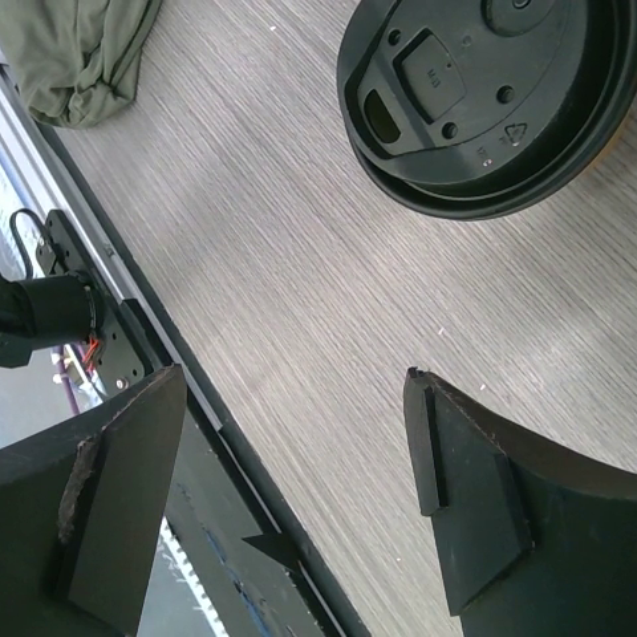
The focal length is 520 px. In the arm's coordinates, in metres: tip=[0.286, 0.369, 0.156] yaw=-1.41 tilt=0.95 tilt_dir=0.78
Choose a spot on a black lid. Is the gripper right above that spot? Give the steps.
Black lid: pixel (494, 101)
Where the gripper would land: (476, 324)
Offset right in the image ≈ 0.041 m
Offset up in the image ≈ 0.076 m
Image right, in the arm's axes = (cos(yaw), sin(yaw)) = (cos(-1.41), sin(-1.41)) = (0.160, -0.987)
Image up, in the arm's axes = (-sin(yaw), cos(yaw)) = (0.987, 0.160)
Move = offset right × image right + offset up × image up = 0.041 × (0.160, -0.987) + 0.076 × (0.987, 0.160) = (0.082, -0.028) m
New position = tip + move = (0.286, 0.369) + (0.082, -0.028) = (0.368, 0.341) m
Length of the move = √(0.082² + (-0.028)²) = 0.087 m
Lined up (within 0.02 m)? 0.087 ≥ 0.02, so no
